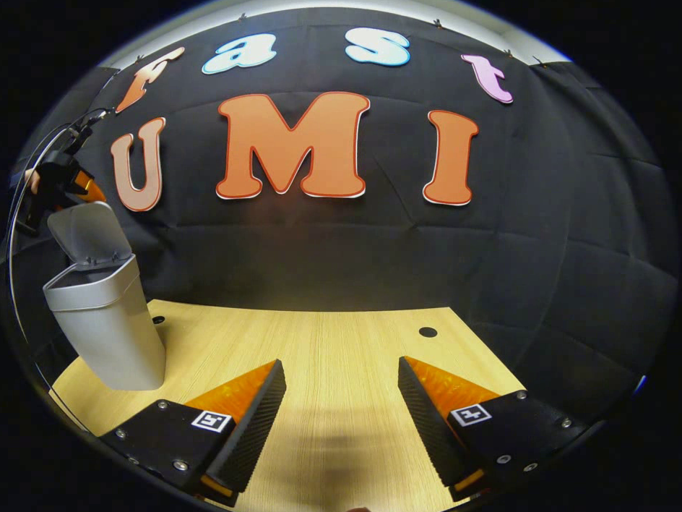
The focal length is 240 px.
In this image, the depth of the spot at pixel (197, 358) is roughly 41.7 cm.
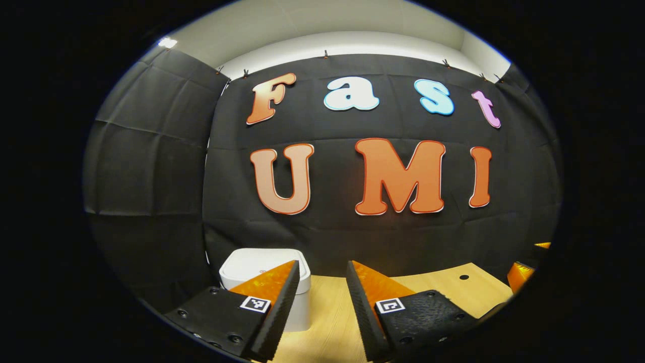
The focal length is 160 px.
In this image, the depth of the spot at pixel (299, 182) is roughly 65.6 cm.
